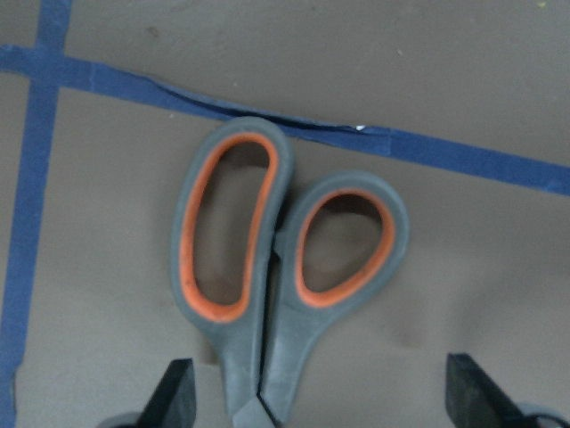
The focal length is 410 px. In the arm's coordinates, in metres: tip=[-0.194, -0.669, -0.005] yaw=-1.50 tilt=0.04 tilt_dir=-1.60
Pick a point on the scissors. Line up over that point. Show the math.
Scissors: at (285, 275)
Spot straight below the gripper: (317, 364)
Error right in the picture ≈ -0.012 m
Error up in the picture ≈ 0.039 m
Picture right, in the arm's axes = (cos(yaw), sin(yaw)) = (cos(-1.50), sin(-1.50)) = (0.071, -0.997)
Picture up, in the arm's axes = (-sin(yaw), cos(yaw)) = (0.997, 0.071)
Move = error right × picture right + error up × picture up = -0.012 × (0.071, -0.997) + 0.039 × (0.997, 0.071) = (0.038, 0.015) m
Goal = tip + move = (-0.194, -0.669) + (0.038, 0.015) = (-0.156, -0.654) m
Length of the move = √(0.038² + 0.015²) = 0.041 m
Lined up already (within 0.02 m)? 0.041 ≥ 0.02, so no
